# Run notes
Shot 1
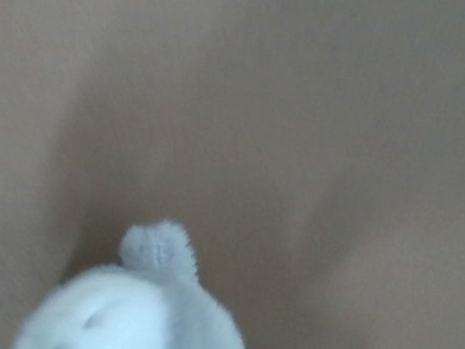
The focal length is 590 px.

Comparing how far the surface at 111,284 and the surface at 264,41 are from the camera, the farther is the surface at 264,41.
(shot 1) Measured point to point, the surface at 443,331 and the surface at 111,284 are 141 millimeters apart.
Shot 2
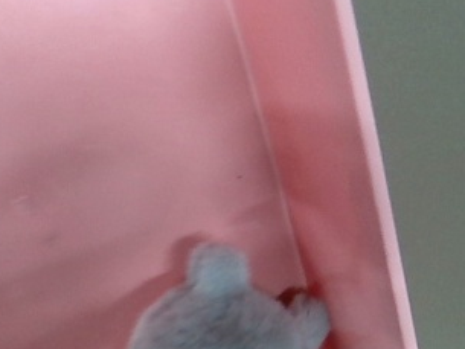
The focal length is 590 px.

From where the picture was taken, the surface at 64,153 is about 245 millimeters away.
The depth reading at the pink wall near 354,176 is 180 millimeters.
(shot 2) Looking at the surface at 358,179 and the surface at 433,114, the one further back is the surface at 433,114.
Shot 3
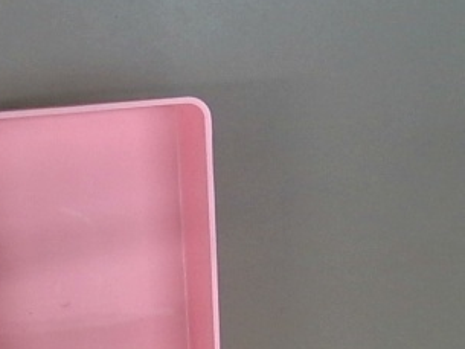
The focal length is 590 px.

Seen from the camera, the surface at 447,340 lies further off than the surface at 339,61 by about 84 millimeters.
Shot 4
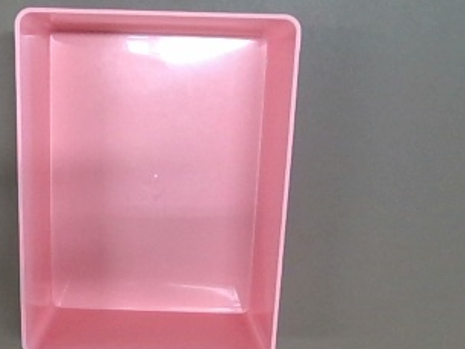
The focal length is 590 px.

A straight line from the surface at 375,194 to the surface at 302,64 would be 158 millimeters long.
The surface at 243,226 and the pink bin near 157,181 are 104 millimeters apart.
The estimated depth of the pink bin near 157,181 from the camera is 622 millimeters.
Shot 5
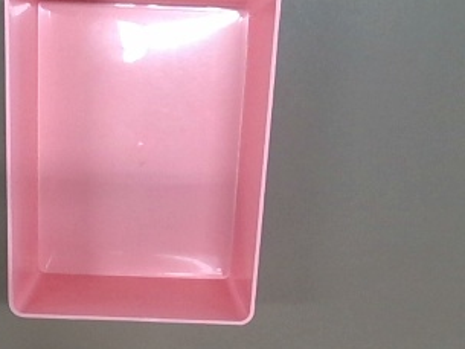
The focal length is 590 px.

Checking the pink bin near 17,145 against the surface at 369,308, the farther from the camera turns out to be the surface at 369,308.
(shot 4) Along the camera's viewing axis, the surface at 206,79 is 609 millimeters out.
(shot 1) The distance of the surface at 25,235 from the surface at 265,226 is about 87 millimeters.
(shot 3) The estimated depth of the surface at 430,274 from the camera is 557 millimeters.
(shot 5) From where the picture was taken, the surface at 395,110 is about 668 millimeters away.
